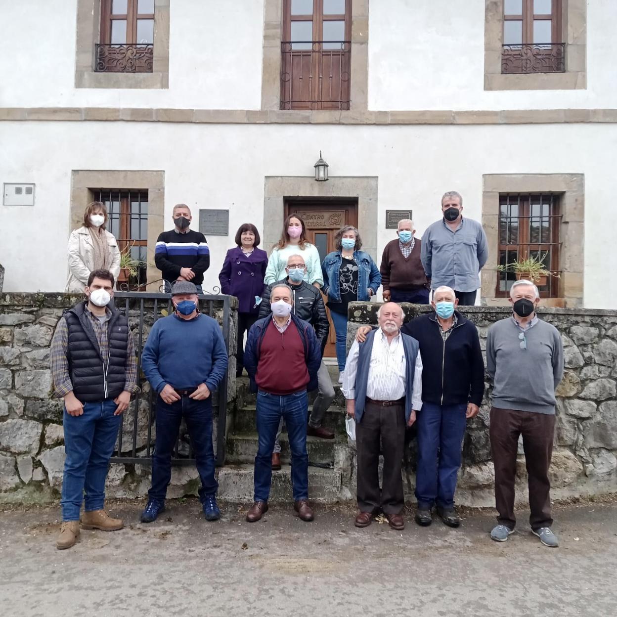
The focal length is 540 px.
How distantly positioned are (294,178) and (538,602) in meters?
5.89

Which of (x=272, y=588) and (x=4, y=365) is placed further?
(x=4, y=365)

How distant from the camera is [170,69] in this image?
7.62 metres

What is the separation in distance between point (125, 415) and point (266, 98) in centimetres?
497

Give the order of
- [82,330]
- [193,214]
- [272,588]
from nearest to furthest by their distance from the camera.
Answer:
[272,588]
[82,330]
[193,214]

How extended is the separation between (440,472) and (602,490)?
1.66 metres

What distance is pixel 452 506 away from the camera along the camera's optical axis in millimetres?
4109

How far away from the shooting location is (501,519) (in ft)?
13.0

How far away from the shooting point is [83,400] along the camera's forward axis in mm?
3758

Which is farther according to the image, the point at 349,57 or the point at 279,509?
the point at 349,57

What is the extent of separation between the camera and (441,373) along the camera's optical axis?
158 inches

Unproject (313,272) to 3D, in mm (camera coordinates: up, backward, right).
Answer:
(341, -5016, 49)

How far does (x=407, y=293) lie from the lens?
5367 millimetres

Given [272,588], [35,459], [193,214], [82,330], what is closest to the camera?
[272,588]

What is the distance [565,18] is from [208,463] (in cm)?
764

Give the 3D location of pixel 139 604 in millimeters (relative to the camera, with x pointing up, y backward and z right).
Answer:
(-1620, -2930, -927)

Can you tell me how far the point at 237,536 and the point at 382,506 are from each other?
1.12 m

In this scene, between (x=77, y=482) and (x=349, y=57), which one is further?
(x=349, y=57)

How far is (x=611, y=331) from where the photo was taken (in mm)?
4762

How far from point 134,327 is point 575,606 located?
3722mm

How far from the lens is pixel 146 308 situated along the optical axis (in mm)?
4633

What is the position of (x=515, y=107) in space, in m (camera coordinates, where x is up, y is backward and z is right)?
(2.78, -7.39, 2.86)

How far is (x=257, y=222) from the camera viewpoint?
754cm
